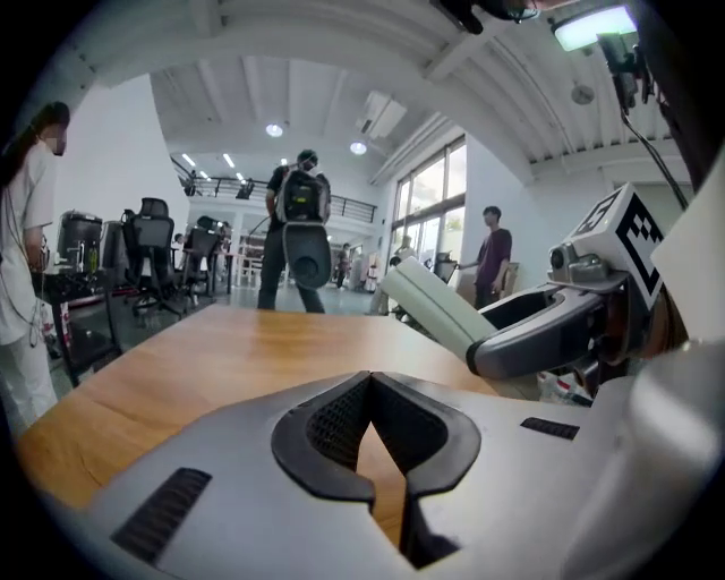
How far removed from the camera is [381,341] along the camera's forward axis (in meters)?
0.655

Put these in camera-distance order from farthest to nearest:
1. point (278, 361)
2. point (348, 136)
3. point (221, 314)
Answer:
point (348, 136)
point (221, 314)
point (278, 361)

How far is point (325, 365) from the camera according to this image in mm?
423

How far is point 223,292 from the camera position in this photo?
8.862ft

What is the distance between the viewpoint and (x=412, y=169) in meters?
4.986

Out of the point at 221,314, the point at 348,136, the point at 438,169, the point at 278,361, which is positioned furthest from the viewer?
the point at 348,136

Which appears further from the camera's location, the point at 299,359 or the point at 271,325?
the point at 271,325

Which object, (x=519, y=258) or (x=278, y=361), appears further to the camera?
(x=519, y=258)

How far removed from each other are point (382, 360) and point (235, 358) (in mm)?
406

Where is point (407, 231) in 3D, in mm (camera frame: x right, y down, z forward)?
(1285, -1818, 5217)

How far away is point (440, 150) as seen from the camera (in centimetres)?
383.4

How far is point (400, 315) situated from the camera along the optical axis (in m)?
3.166

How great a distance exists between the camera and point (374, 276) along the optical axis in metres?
5.750

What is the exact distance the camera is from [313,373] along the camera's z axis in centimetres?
37.8

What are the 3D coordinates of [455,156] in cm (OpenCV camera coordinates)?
(222.9, -330.7, 337.2)

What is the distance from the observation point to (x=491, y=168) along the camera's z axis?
2261mm

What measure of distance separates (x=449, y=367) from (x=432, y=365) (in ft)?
0.191

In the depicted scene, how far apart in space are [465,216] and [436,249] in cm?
116.9

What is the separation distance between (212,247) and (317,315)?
7.254ft

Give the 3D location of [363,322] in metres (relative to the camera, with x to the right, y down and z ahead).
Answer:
(-0.019, 0.176, 0.884)

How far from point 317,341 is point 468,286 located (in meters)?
2.748

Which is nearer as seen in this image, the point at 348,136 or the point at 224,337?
the point at 224,337

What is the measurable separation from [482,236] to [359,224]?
464.6cm
